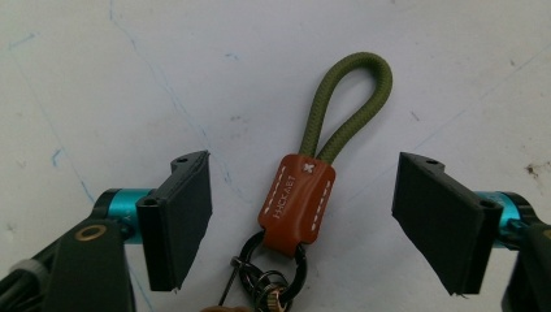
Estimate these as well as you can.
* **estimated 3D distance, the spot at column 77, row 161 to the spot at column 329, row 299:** 0.12 m
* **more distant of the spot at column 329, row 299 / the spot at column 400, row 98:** the spot at column 400, row 98
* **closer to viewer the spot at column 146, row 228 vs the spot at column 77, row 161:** the spot at column 146, row 228
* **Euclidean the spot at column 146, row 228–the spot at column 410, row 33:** 0.16 m
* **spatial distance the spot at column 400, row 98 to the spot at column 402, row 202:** 0.07 m
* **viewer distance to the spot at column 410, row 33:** 0.15 m
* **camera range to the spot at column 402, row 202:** 0.09 m
